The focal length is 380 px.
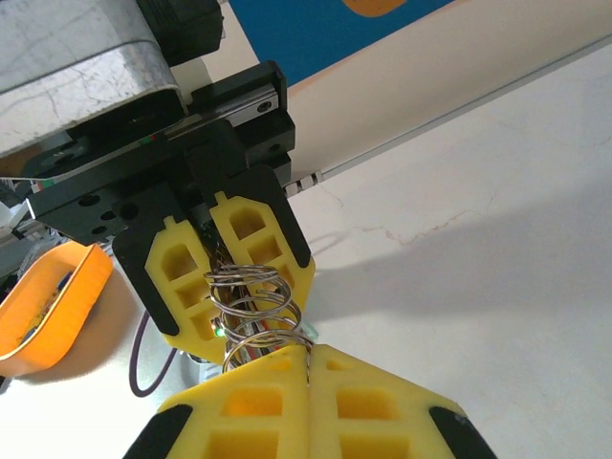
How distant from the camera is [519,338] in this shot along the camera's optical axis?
1.042ft

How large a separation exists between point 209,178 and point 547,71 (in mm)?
712

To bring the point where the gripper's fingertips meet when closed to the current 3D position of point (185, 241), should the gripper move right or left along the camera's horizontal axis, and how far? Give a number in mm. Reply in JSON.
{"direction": "left", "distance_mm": 41}

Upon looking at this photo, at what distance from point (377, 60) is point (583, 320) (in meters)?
0.48

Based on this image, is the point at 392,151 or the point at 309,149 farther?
the point at 309,149

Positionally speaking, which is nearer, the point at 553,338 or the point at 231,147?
the point at 231,147

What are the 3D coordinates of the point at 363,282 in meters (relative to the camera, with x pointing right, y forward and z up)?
(0.069, 0.433, -0.061)

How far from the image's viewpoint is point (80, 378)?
1.721 feet

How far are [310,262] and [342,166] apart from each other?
0.53 metres

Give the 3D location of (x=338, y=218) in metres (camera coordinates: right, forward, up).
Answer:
(0.049, 0.530, 0.015)

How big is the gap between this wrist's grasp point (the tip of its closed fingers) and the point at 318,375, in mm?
20

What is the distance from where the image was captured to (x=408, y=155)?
22.20 inches

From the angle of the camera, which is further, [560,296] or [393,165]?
[393,165]

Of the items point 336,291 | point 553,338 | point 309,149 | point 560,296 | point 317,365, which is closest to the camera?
point 317,365

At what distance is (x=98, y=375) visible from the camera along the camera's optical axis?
0.51 meters

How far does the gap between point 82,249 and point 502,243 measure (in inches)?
26.91

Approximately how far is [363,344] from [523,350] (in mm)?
140

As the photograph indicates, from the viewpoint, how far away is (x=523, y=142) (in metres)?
0.48

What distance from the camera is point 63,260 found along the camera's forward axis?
2.341ft

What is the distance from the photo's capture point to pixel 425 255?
0.42 metres

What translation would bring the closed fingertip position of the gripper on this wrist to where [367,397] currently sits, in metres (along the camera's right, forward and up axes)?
(0.011, -0.022, 0.001)

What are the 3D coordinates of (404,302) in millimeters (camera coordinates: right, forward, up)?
(105, 390, -76)

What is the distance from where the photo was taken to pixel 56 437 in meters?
0.47

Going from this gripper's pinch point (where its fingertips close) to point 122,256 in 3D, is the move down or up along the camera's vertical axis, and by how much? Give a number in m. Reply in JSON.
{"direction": "up", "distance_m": 0.025}

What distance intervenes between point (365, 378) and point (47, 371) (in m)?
0.67

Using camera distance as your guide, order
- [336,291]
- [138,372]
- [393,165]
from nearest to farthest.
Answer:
[336,291] → [138,372] → [393,165]

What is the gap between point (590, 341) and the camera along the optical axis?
294 millimetres
